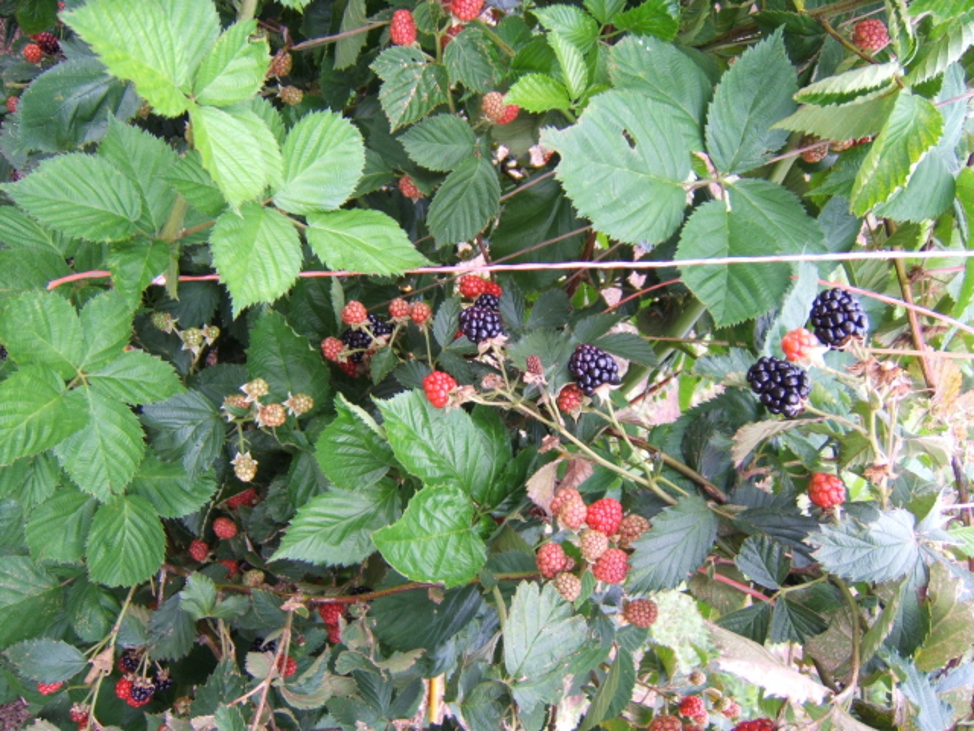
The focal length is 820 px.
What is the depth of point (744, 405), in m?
0.34
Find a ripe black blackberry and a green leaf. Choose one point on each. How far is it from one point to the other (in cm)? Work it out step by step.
Ripe black blackberry: at (779, 386), depth ~ 29.2 cm
Green leaf: at (624, 166), depth ~ 31.1 cm
Gap across the image ~ 9.8 cm
Depth gap = 31.1 - 29.2 = 1.9 cm
Distance = sqrt(gap across the image**2 + depth gap**2) = sqrt(9.8**2 + 1.9**2) = 10.0 cm
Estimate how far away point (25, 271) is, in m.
0.35
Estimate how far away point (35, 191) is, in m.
0.31
